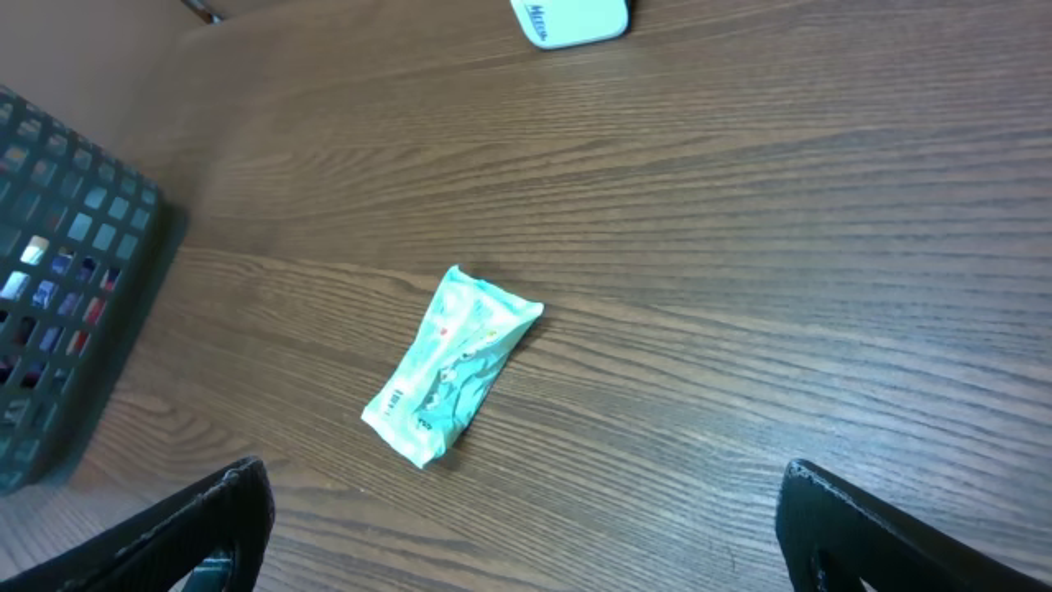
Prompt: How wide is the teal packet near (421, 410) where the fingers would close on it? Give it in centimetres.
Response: 5.6 centimeters

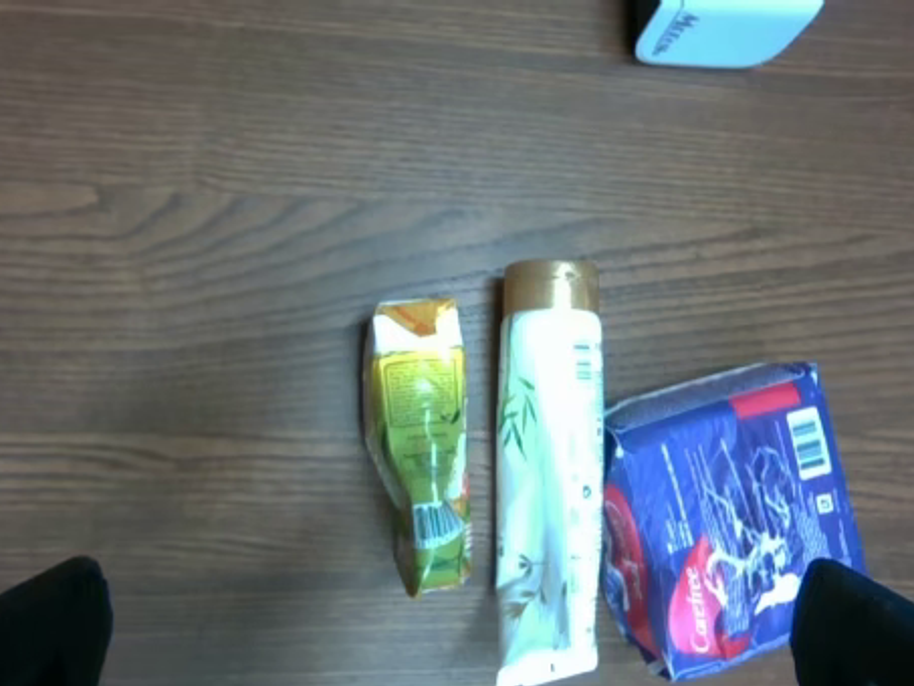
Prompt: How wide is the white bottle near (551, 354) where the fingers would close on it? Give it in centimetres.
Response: 5.2 centimeters

